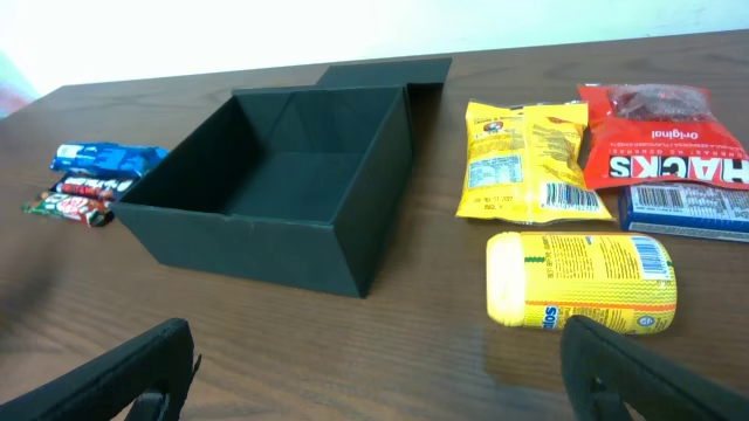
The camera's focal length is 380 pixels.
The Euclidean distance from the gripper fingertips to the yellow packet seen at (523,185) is 23.4 cm.
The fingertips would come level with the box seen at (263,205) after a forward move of 27.8 cm.
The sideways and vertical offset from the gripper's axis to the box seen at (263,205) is 11.0 cm to the left and 8.5 cm down.
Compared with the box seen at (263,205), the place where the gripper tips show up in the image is lower.
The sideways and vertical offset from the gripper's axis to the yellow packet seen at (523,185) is 11.6 cm to the right and 3.3 cm down.
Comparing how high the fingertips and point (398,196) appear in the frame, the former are lower.
